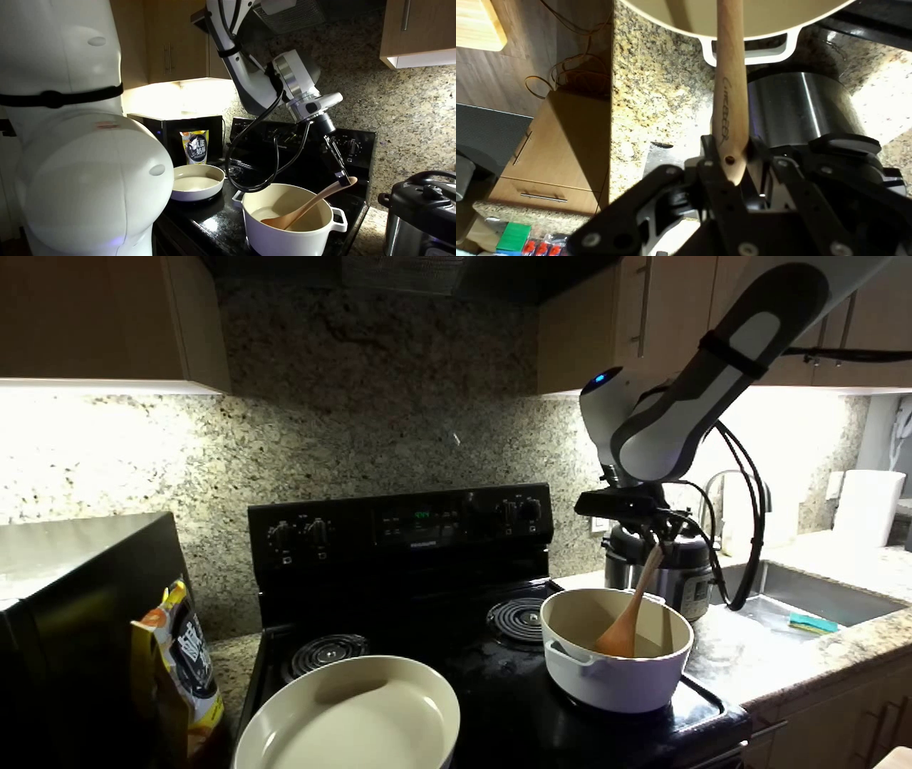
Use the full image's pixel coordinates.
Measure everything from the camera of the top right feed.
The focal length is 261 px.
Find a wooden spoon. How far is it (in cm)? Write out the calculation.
Position in the image: (730, 85)
Edges: (713, 92), (747, 92)
Apparent size = 747 - 713 = 34 px
Physical size ≈ 2.1 cm
Depth = focal length · physical size / apparent size = 261 · 2.1 / 34 = 16.1 cm
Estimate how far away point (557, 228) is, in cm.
127.9
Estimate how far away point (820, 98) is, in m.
0.379
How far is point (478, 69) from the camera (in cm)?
167.1
